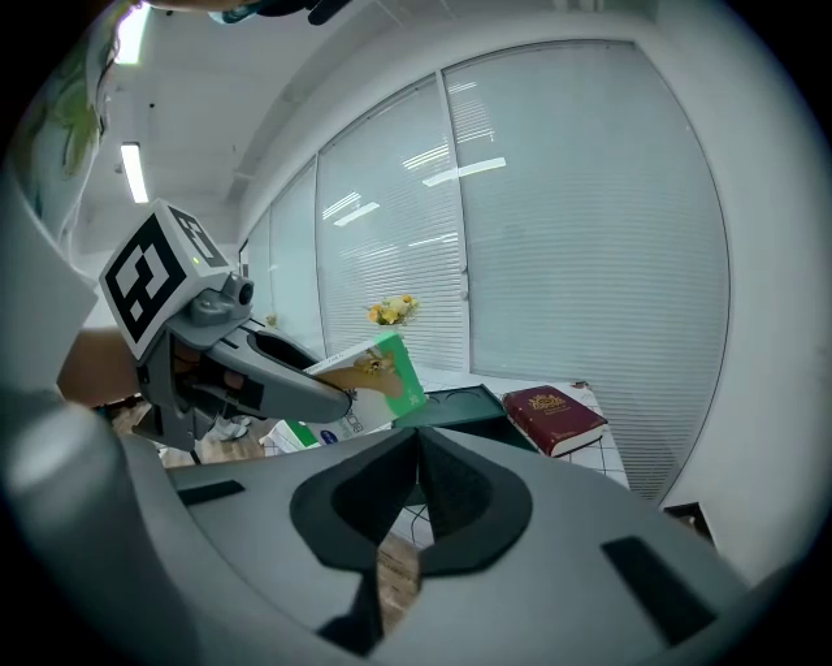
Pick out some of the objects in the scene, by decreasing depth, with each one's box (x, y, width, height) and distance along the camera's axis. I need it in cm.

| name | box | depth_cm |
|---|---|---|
| yellow flower bouquet | [367, 294, 53, 32] | 70.8 |
| dark green tray | [393, 385, 143, 66] | 41.1 |
| dark red book | [503, 385, 104, 72] | 34.9 |

